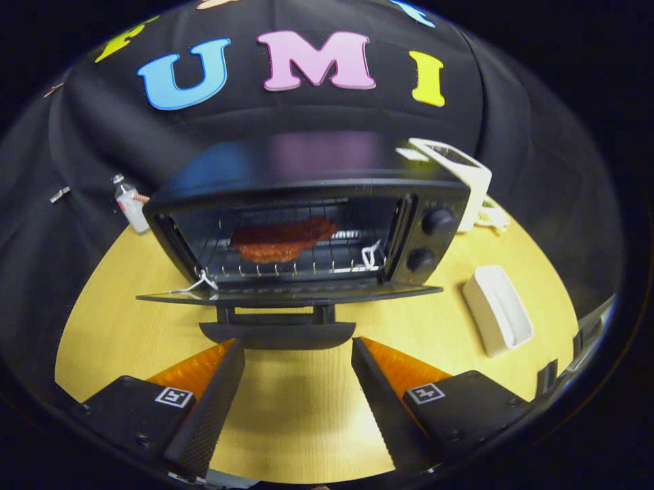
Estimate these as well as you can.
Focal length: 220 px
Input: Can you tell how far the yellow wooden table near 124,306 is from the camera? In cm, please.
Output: 28 cm
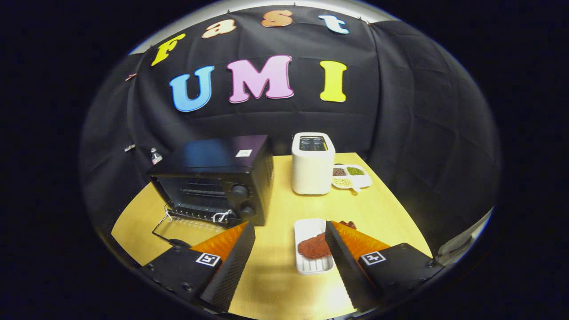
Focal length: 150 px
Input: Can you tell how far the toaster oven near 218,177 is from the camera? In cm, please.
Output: 25 cm
